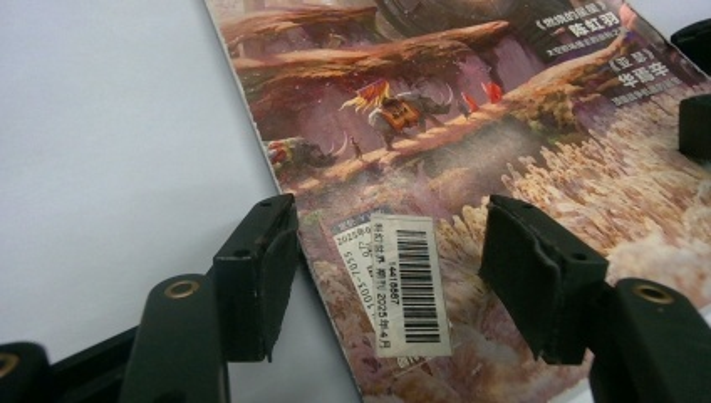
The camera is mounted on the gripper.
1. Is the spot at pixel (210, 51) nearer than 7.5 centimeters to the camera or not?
No
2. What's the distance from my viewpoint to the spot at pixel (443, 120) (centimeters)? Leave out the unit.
12.0
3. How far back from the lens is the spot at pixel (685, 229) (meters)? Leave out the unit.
0.106
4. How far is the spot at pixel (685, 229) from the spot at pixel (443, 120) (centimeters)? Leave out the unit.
7.7
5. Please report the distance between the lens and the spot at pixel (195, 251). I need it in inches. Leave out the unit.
4.2
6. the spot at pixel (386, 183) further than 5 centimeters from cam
Yes
